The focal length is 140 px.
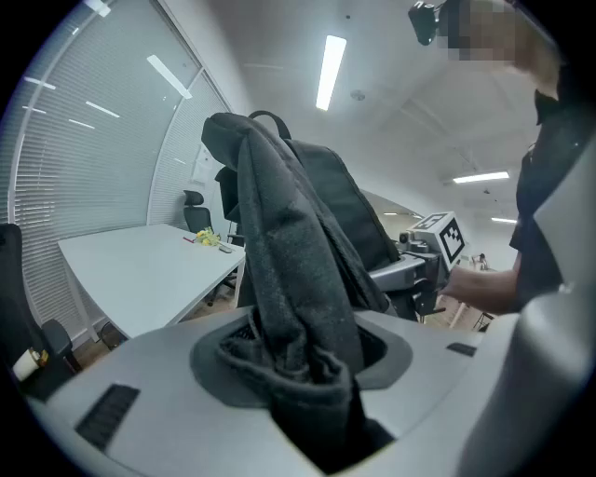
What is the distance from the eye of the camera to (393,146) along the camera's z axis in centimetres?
271.4

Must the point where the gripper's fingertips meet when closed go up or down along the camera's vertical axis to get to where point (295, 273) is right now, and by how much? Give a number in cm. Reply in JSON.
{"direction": "up", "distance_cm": 3.2}

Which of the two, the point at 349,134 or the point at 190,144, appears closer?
the point at 190,144

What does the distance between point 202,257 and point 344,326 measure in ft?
3.024

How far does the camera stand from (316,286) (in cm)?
8.2

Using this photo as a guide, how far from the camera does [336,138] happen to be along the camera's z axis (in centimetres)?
276.2

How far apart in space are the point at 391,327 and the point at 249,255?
9.8 cm

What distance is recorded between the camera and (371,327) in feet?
0.234

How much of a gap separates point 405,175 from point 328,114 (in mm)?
2419

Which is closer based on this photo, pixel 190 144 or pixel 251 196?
pixel 251 196

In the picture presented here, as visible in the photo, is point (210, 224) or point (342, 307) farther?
point (210, 224)

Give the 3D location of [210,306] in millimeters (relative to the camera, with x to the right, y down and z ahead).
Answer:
(-966, 748, 1303)

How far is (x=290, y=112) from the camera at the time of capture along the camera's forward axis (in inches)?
100.52

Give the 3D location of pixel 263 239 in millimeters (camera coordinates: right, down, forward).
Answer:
(-23, 1, 88)

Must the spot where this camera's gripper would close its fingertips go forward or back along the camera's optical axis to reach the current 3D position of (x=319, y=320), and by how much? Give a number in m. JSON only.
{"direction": "back", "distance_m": 0.033}

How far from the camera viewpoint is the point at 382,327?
0.067 metres

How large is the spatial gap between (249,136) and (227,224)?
3.167 metres

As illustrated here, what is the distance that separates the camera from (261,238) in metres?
0.088

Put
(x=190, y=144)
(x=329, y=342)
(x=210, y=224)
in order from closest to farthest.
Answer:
(x=329, y=342)
(x=190, y=144)
(x=210, y=224)

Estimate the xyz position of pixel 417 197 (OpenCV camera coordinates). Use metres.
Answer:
(3.184, -1.077, 3.039)

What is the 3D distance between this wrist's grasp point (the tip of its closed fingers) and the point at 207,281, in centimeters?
62.9

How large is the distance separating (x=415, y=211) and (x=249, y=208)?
14.692ft

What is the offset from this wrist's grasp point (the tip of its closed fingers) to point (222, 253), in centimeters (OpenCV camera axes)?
(-54.8, 5.9, 80.0)

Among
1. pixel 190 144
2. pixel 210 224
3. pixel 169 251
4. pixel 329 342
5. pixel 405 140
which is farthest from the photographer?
pixel 405 140

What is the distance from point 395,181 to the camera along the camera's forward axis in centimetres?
297.2

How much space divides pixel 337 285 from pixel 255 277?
0.052 metres

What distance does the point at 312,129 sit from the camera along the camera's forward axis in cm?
271.2
